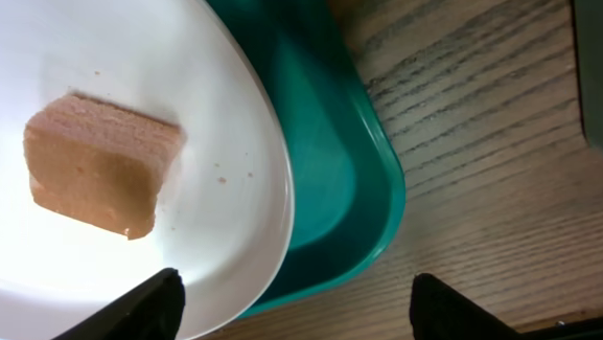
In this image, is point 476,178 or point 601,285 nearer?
point 476,178

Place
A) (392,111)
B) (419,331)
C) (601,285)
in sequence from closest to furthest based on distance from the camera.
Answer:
(419,331), (392,111), (601,285)

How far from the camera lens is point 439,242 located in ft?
0.50

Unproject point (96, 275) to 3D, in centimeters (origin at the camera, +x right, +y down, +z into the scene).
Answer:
(-9.8, 5.0, 16.0)

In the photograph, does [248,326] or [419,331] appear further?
[248,326]

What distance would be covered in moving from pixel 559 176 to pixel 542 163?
0.01m

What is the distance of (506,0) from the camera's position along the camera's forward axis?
0.10 m

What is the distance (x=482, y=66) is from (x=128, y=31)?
0.11 m

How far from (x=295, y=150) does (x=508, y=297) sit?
140 mm

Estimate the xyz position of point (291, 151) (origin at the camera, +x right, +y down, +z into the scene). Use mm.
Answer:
(-4, -7, 125)

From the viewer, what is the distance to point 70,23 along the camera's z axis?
96 mm

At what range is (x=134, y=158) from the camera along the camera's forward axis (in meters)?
0.10

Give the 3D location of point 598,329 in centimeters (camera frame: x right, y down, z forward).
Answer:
(15.6, 8.3, 18.0)

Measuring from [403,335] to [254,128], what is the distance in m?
0.16

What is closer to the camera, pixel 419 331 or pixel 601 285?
pixel 419 331

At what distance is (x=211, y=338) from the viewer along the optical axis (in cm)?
20.2

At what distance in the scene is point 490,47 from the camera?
0.348 ft

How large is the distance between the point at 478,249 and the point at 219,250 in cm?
11.7

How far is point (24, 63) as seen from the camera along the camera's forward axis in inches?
4.09

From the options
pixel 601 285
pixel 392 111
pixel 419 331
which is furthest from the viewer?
pixel 601 285

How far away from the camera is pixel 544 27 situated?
10.2cm

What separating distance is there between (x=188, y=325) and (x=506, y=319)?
0.17 meters

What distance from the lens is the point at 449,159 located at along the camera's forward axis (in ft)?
0.42
